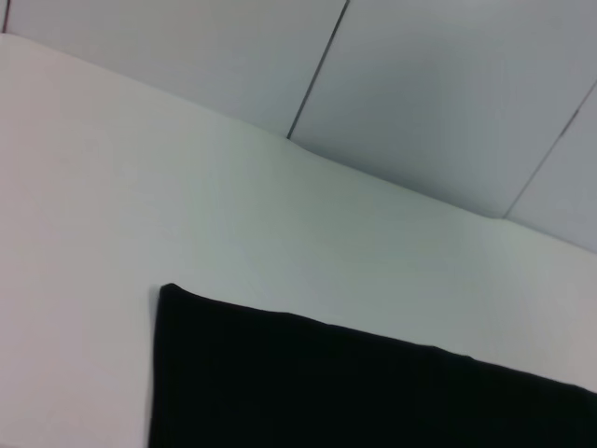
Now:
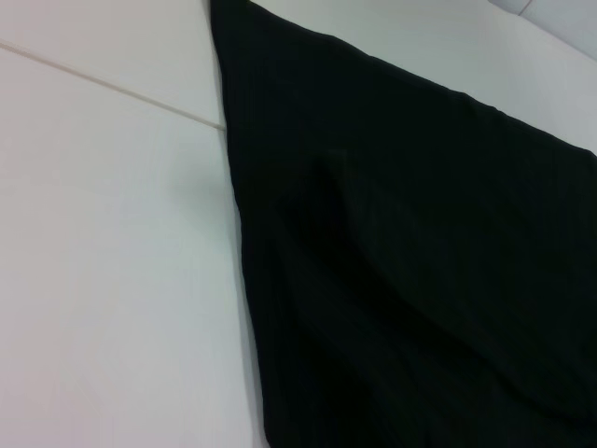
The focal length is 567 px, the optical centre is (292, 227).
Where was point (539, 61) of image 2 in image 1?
[525, 271]
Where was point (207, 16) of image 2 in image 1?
[153, 319]
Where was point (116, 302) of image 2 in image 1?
out of view
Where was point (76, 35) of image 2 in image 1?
[1, 388]
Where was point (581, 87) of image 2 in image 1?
[575, 292]
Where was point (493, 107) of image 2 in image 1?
[467, 356]
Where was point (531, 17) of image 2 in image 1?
[516, 218]
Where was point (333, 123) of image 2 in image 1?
[276, 429]
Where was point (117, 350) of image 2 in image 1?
out of view
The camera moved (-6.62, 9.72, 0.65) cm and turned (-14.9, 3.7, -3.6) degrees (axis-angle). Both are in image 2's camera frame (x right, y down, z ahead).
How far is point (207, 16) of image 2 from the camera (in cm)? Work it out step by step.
Same point in image 1: (153, 319)
Lens distortion: small
Without the rotation = (153, 319) rotated by (14.9, -3.7, 3.6) degrees = (113, 161)
Parallax in y = 161 − 16 = 145 px
Pixels from centre = 161 − 227 = -66 px
Depth = (focal length × move down − pixels from centre × move ahead) ÷ parallax = (567 × 9.72 − (-66) × 0.65) ÷ 145 = (5511.24 − (-42.9)) ÷ 145 = 5554.14 ÷ 145 = 38.3 cm
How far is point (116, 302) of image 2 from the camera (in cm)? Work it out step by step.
Same point in image 1: out of view, so can't triangulate
Estimated depth ≈ 21.0 cm
